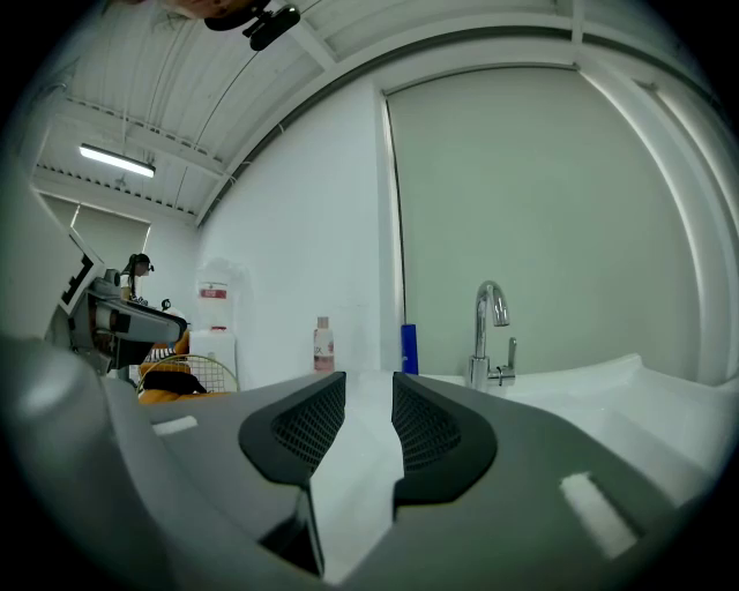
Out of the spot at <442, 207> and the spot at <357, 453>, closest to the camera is the spot at <357, 453>.
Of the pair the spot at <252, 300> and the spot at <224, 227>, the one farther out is the spot at <224, 227>.
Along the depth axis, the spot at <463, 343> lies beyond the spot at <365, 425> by 181mm.
